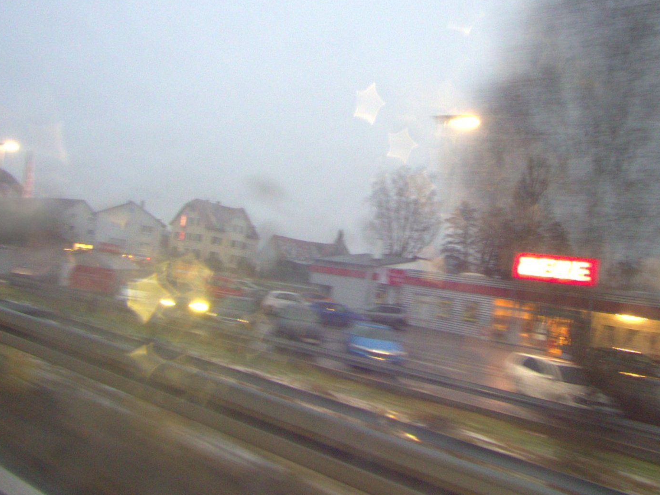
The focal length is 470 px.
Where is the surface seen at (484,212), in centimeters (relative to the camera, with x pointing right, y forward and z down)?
(171, 510, -38)

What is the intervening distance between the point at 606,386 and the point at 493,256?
5.90 ft

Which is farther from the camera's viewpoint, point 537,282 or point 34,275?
point 34,275

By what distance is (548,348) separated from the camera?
4942mm

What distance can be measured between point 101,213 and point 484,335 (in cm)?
6915

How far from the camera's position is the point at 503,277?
16.9ft

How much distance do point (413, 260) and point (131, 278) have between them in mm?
31180

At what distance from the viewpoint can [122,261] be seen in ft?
91.2

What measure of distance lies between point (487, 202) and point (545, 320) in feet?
4.66

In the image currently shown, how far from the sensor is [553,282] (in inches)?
178

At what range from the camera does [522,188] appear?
443 centimetres

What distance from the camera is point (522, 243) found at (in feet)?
15.3

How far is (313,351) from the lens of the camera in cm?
1742

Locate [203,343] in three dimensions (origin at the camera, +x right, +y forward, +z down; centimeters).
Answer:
(-466, 1811, 345)

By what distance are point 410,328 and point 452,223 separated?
29.8 feet

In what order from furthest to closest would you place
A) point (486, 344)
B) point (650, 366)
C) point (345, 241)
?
point (345, 241) > point (486, 344) > point (650, 366)

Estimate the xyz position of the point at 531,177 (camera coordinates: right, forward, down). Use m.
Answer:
(2.02, 4.60, -0.68)

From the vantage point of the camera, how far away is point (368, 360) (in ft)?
51.4

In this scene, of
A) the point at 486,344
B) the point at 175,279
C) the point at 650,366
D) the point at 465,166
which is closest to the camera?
the point at 650,366

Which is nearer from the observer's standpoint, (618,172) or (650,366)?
(618,172)

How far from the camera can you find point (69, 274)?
2517cm

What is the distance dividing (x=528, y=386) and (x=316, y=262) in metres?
37.3
